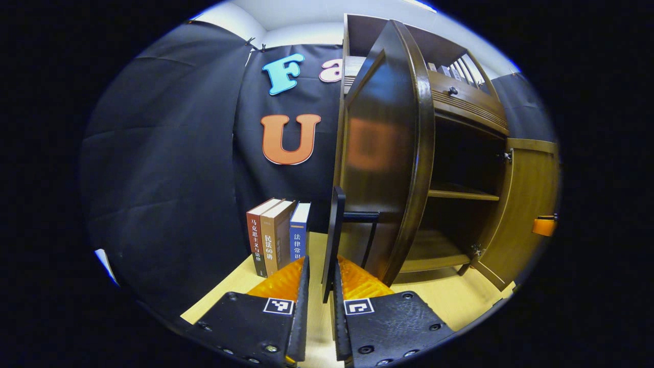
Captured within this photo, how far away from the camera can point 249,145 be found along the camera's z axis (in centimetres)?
72.5

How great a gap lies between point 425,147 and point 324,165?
2.203ft

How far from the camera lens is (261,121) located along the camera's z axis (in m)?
0.717

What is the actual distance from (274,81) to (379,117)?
835 mm

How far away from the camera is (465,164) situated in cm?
50.0

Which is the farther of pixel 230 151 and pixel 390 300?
pixel 230 151

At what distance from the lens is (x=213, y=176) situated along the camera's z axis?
0.594 metres

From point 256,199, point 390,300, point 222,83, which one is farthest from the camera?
point 256,199

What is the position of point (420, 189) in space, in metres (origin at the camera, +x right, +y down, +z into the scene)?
(0.067, 0.004, 0.102)

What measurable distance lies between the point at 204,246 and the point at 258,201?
0.405 metres

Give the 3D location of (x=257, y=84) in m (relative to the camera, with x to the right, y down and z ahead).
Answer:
(-0.373, -0.627, 0.670)

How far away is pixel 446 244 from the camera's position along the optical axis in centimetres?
48.7

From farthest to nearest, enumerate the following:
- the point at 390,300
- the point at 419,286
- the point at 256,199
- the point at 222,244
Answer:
the point at 256,199, the point at 222,244, the point at 419,286, the point at 390,300

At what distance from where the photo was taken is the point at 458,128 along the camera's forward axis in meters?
0.308

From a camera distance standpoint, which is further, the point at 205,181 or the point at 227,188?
the point at 227,188

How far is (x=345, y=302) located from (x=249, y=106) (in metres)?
0.905

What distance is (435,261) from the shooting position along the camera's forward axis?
0.400 m

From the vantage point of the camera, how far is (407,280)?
42.3 cm

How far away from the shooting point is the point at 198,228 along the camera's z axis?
1.731 ft

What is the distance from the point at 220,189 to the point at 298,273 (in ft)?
2.321

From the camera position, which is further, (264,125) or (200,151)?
(264,125)

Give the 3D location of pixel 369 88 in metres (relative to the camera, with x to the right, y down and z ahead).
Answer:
(0.058, -0.144, 0.174)

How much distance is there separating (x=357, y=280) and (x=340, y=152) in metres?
0.280
